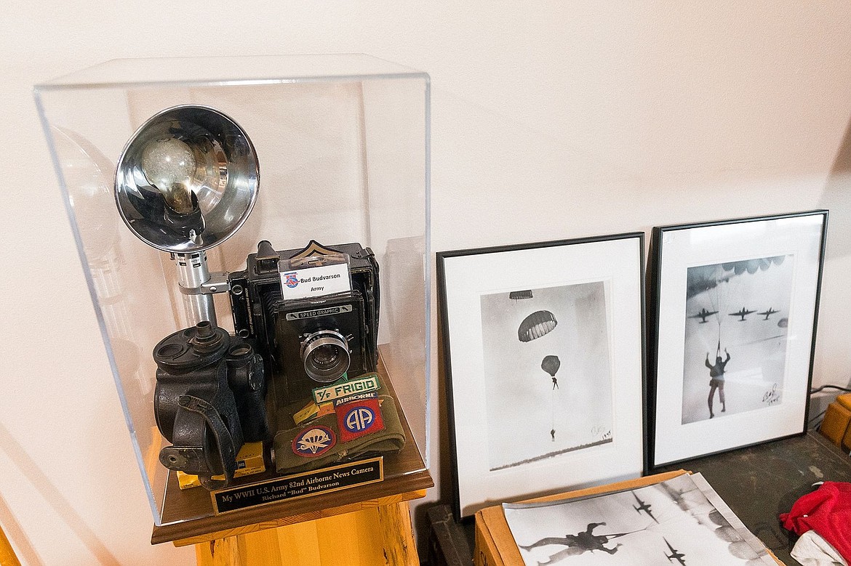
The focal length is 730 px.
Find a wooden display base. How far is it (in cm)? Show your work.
Location: (299, 510)
Endpoints: (153, 530), (426, 469)
Size in the image = sqrt((426 - 153)**2 + (530 - 469)**2) = 280 px
True size ~ 31.6 cm
Depth = focal length * true size / size in the image = 730 * 31.6 / 280 = 82.4 cm
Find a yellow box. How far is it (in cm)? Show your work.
Location: (243, 466)
Endpoints: (178, 484), (262, 455)
Size in the image = sqrt((262 - 178)**2 + (484 - 455)**2) = 89 px
True size ~ 10.0 cm
Depth = focal length * true size / size in the image = 730 * 10.0 / 89 = 82.0 cm
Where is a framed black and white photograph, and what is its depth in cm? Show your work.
Location: (542, 365)
Endpoints: (526, 495), (560, 240)
Size in the image = sqrt((560 - 526)**2 + (495 - 240)**2) = 257 px
True size ~ 41.9 cm
Depth = focal length * true size / size in the image = 730 * 41.9 / 257 = 119.0 cm
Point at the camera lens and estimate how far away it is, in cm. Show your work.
Location: (325, 355)
Endpoints: (325, 330), (325, 382)
Size in the image = 382 - 330 = 52 px
True size ~ 6.0 cm
Depth = focal length * true size / size in the image = 730 * 6.0 / 52 = 84.2 cm
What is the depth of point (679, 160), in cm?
117.5
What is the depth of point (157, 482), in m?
0.813
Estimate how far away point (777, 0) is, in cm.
111.2
